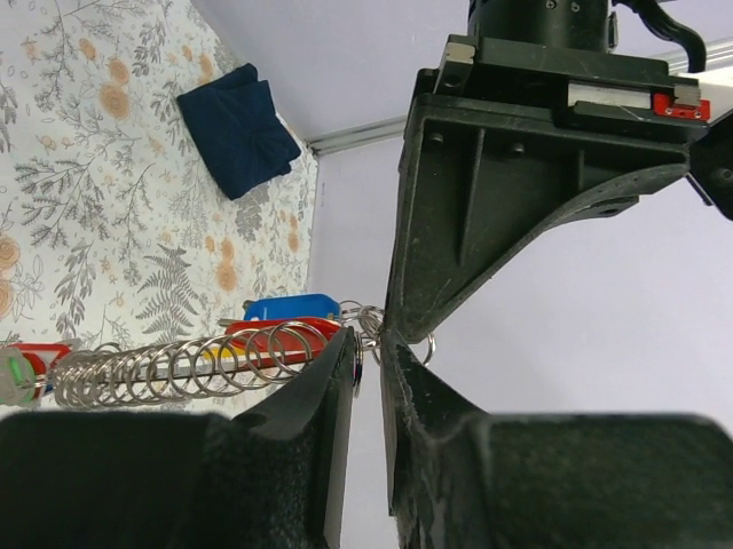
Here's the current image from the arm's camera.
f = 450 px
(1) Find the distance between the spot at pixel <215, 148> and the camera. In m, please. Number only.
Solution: 0.640
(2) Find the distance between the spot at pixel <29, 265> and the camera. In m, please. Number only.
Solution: 0.403
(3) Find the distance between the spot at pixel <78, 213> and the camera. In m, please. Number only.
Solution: 0.453
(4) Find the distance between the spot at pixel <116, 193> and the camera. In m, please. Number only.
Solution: 0.498
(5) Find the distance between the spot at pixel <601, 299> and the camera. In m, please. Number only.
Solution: 0.712
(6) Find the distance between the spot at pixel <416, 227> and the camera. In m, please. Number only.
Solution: 0.162
